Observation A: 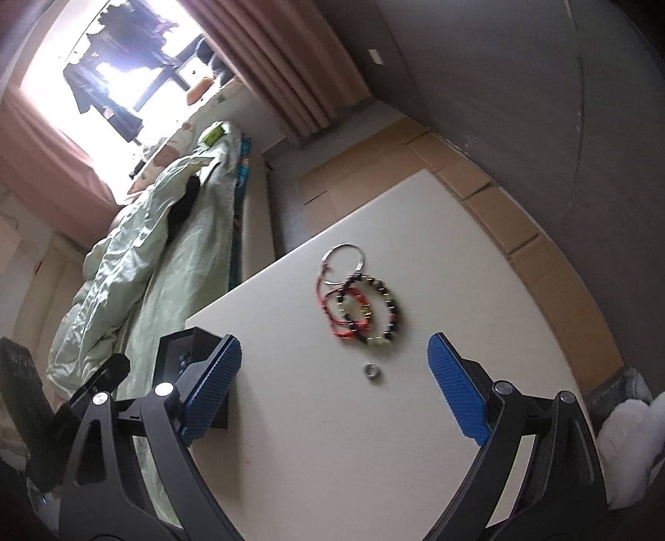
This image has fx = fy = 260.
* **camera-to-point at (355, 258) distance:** 27 cm
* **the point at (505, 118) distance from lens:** 46 cm
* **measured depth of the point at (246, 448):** 22 cm
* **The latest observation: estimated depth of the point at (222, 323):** 34 cm
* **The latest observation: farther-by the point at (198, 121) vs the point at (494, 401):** 124 cm
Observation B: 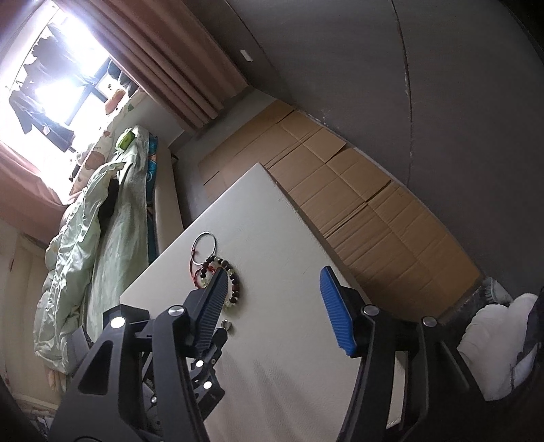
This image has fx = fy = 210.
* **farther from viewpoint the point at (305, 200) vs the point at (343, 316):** the point at (305, 200)
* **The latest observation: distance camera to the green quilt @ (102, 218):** 63 cm
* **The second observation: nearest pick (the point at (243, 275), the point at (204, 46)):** the point at (243, 275)
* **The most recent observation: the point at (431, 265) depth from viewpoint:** 48 cm
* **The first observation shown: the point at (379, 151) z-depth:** 112 cm
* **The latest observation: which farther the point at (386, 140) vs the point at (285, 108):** the point at (285, 108)
